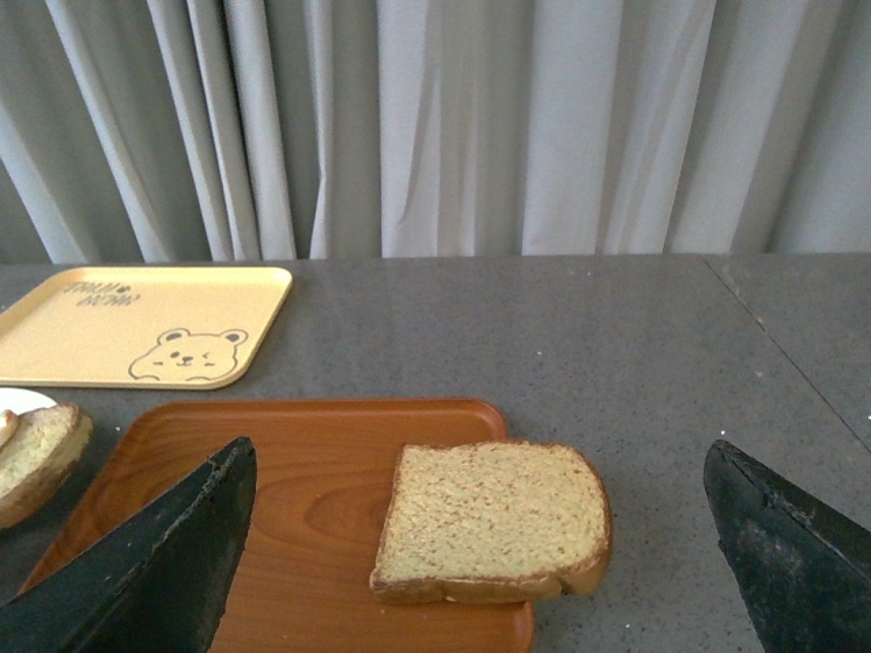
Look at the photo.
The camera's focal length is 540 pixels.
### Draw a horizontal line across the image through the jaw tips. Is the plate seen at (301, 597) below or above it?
Below.

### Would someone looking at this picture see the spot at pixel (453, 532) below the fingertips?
Yes.

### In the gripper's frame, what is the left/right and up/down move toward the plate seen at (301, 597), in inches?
Left by 4 in, down by 9 in.

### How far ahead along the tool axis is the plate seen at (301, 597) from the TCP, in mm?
127 mm.

